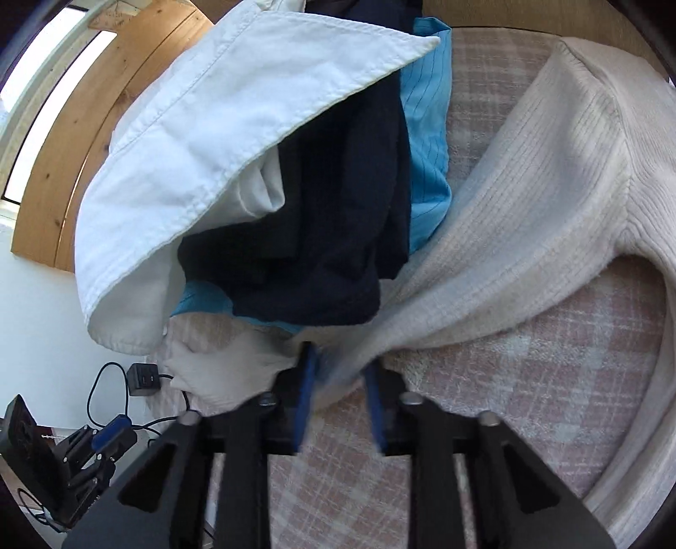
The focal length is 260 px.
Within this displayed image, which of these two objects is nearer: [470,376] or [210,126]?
[210,126]

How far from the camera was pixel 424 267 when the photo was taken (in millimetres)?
114

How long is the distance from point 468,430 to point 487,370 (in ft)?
0.163

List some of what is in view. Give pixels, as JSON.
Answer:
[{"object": "cream ribbed sweater", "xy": [507, 236]}]

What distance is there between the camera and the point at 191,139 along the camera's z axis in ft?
0.235

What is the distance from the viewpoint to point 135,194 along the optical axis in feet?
0.230

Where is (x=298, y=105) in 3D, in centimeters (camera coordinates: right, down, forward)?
(-1.2, -5.5, 6.8)

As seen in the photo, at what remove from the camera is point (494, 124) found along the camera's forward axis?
4.59 inches

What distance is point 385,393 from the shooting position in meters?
0.080

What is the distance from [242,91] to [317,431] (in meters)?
0.186

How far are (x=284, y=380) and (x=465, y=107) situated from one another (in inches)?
7.41

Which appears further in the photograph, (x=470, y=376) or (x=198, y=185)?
(x=470, y=376)

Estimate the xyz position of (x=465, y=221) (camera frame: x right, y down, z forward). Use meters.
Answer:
(0.059, -0.028, 0.107)

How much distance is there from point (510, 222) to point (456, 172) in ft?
0.157

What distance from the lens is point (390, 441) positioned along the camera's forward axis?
0.200 ft

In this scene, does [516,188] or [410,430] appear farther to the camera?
[516,188]

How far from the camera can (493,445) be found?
5.1 cm

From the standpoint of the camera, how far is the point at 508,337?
9.8 centimetres
